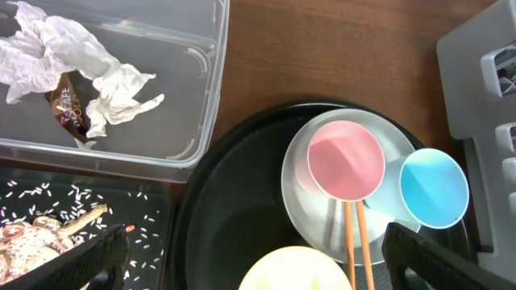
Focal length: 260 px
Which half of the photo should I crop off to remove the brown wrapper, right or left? Left.
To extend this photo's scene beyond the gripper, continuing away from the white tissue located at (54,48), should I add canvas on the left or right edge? Right.
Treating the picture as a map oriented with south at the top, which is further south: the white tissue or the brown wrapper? The white tissue.
